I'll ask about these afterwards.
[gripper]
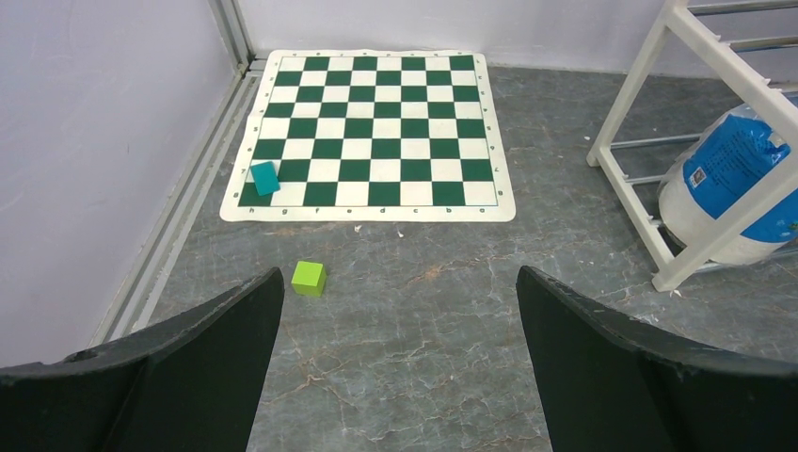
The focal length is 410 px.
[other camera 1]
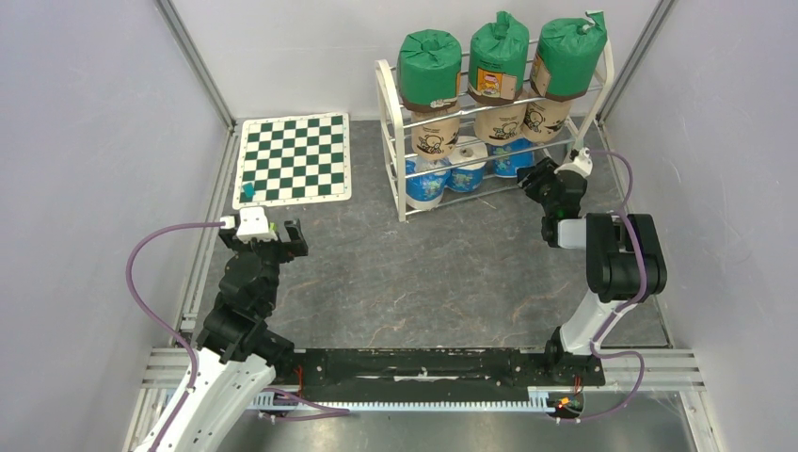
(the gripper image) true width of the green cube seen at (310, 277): 3.2 centimeters
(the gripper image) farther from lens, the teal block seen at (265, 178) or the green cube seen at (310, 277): the teal block
